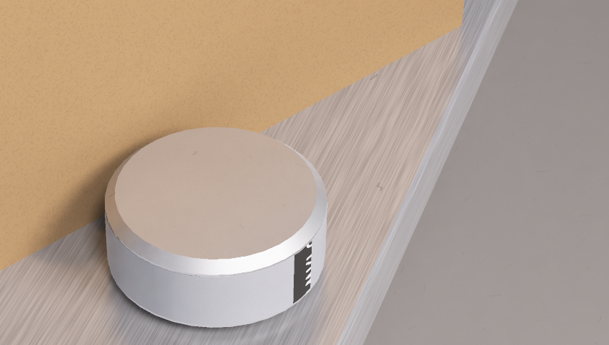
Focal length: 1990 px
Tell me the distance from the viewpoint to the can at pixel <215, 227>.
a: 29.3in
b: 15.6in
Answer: a: 29.3in
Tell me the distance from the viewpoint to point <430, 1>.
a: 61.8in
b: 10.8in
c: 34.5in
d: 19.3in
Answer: c: 34.5in
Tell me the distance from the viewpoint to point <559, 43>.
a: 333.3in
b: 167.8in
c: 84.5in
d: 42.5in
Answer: c: 84.5in
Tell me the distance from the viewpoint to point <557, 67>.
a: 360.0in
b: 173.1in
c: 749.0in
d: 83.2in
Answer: d: 83.2in
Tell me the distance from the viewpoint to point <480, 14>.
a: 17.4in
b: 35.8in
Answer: b: 35.8in
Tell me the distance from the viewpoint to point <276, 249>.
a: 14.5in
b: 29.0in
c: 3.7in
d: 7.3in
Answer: b: 29.0in
